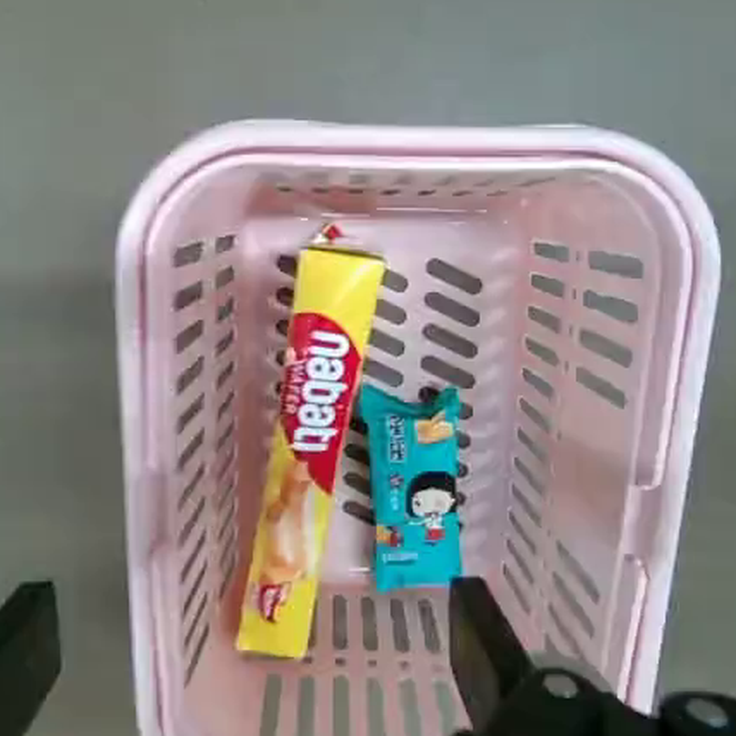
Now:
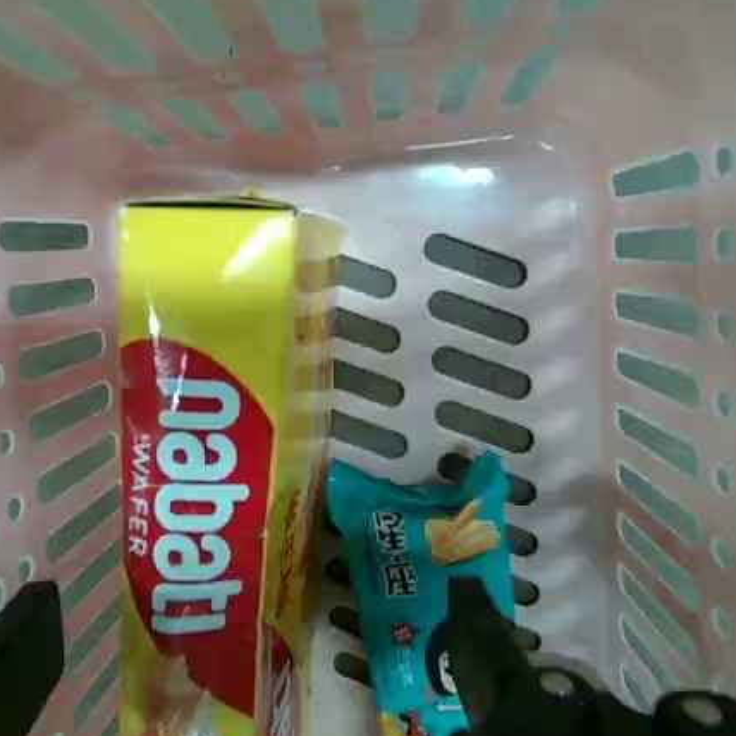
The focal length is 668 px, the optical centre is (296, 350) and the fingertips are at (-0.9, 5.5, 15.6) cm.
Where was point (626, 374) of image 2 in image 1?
[528, 348]
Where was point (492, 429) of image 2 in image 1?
[452, 374]
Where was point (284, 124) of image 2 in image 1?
[363, 192]
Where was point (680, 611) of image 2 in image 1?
[543, 477]
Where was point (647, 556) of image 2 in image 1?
[528, 446]
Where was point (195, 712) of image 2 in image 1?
[306, 490]
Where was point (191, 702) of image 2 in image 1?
[305, 485]
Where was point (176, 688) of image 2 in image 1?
[300, 477]
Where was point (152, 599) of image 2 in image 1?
[294, 434]
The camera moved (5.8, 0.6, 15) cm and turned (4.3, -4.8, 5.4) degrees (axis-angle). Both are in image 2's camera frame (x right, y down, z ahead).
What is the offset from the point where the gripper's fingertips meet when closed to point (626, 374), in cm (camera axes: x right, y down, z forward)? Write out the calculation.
Match in image 1: (528, 348)
Lens distortion: small
With the camera's turn undone = (528, 348) rotated by (-4.3, 4.8, -5.4) degrees = (594, 374)
Disparity in x = 594 - 626 = -32 px
Pixels from centre = 594 - 296 = 298 px
Depth = (focal length · move right - pixels from centre · move ahead) / disparity = (668 · 5.8 - 298 · 15) / (-32) = (3874.4 - 4470) / (-32) = -595.6 / (-32) = 18.6 cm
Right of the camera = (x - centre x) · depth / focal length = (626 - 296) · 18.6 / 668 = 9.2 cm
Down from the camera = (y - centre y) · depth / focal length = (374 - 350) · 18.6 / 668 = 0.7 cm
Offset = (right, down, depth) - fingertips = (9.2, 0.7, 18.6) - (-0.9, 5.5, 15.6) = (10.1, -4.8, 3.0) cm
Between the fingers? no
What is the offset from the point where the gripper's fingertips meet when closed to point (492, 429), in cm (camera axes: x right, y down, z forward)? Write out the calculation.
Match in image 1: (452, 374)
Lens distortion: small
With the camera's turn undone = (452, 374) rotated by (-4.3, 4.8, -5.4) degrees = (517, 408)
Disparity in x = 517 - 492 = 25 px
Pixels from centre = 517 - 296 = 221 px
Depth = (focal length · move right - pixels from centre · move ahead) / disparity = (668 · 5.8 - 221 · 15) / 25 = (3874.4 - 3315) / 25 = 559.4 / 25 = 22.4 cm
Right of the camera = (x - centre x) · depth / focal length = (492 - 296) · 22.4 / 668 = 6.6 cm
Down from the camera = (y - centre y) · depth / focal length = (429 - 350) · 22.4 / 668 = 2.6 cm
Offset = (right, down, depth) - fingertips = (6.6, 2.6, 22.4) - (-0.9, 5.5, 15.6) = (7.5, -2.9, 6.8) cm
Between the fingers? no
